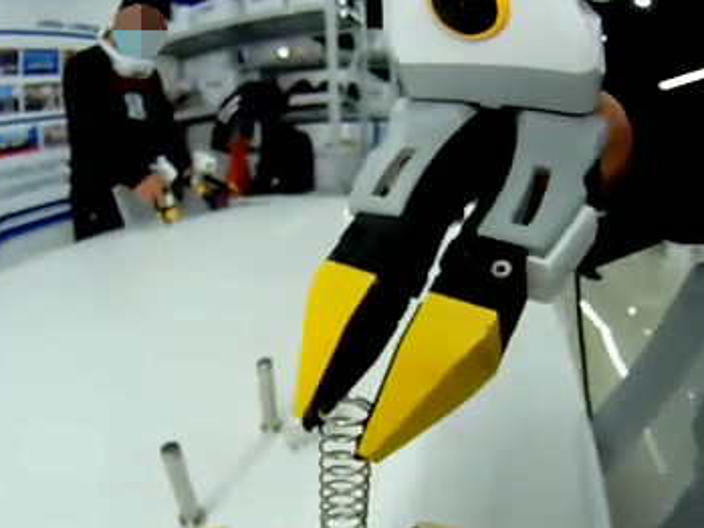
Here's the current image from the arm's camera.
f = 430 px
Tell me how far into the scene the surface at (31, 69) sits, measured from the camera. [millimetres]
1673 mm
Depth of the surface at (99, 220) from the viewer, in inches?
49.9 in
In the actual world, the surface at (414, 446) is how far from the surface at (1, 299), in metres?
0.781 m
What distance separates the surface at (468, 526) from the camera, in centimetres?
20.6 cm
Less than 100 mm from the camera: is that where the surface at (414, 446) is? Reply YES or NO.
NO
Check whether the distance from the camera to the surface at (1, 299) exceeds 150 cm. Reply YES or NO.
NO
